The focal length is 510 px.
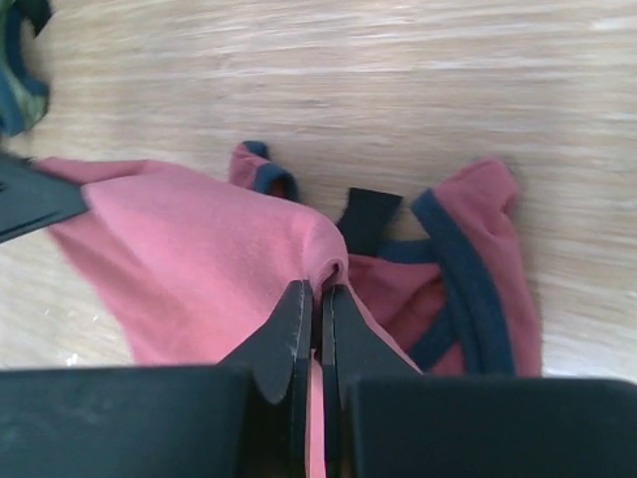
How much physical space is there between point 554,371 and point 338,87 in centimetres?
20.4

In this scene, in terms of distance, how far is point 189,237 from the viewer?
199 mm

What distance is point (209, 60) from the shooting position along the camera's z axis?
1.256 ft

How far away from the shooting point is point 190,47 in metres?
0.394

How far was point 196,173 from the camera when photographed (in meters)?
0.240

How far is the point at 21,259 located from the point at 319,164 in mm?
380

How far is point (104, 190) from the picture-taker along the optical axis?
0.237 m

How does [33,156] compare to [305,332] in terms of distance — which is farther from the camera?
[33,156]

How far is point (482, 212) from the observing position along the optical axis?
251 millimetres

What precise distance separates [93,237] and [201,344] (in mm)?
77

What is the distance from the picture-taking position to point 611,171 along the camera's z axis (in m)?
0.235

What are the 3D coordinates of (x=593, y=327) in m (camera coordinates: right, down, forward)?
(0.131, 0.042, 0.239)

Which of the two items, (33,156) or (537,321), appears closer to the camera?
(537,321)

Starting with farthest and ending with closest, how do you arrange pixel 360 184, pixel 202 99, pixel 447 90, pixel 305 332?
pixel 202 99
pixel 360 184
pixel 447 90
pixel 305 332

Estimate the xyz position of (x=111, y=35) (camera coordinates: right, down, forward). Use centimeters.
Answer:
(-18.4, -18.0, 45.2)

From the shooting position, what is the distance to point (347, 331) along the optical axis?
0.103m

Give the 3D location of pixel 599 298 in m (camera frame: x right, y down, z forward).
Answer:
(0.133, 0.028, 0.237)

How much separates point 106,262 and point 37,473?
231 millimetres

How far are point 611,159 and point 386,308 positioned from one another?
5.22 inches

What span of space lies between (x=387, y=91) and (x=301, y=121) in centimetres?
6.3

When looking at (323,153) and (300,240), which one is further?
(323,153)

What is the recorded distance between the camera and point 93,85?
46.6 cm

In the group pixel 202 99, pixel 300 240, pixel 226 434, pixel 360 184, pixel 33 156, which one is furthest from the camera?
pixel 33 156
